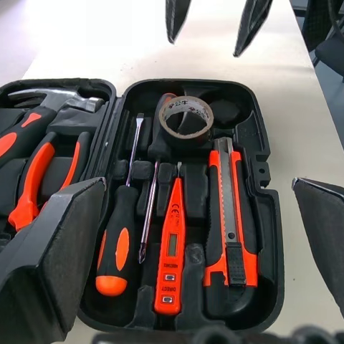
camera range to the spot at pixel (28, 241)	0.063 meters
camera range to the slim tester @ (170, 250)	0.203 meters
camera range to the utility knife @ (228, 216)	0.218 meters
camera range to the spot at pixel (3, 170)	0.252 meters
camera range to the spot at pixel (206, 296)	0.188 meters
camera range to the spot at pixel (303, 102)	0.326 meters
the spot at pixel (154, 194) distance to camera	0.237 meters
